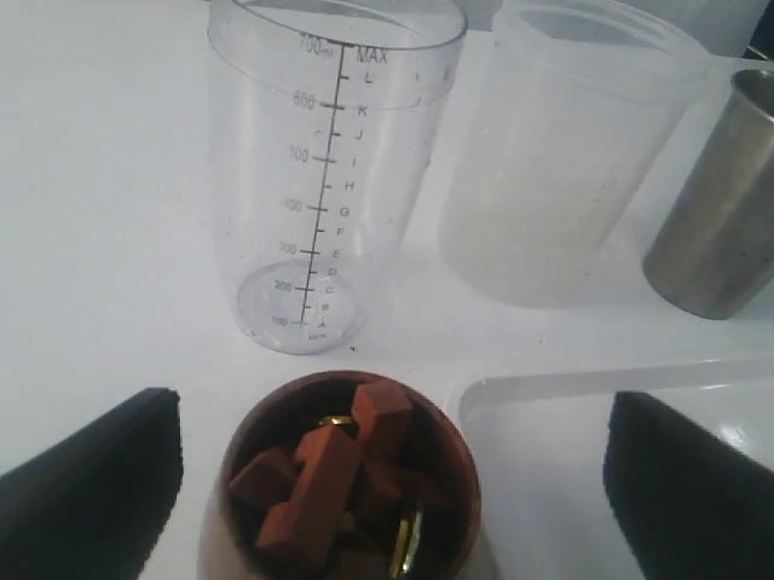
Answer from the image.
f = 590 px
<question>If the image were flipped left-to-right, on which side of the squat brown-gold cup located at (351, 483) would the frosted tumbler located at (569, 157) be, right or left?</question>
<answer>left</answer>
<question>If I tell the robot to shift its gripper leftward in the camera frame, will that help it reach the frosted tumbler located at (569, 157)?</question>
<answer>no</answer>
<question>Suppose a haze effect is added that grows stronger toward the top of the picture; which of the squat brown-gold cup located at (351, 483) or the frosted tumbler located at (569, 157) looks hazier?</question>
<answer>the frosted tumbler</answer>
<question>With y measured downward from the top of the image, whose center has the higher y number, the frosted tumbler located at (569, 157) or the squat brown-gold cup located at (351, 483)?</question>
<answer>the squat brown-gold cup</answer>
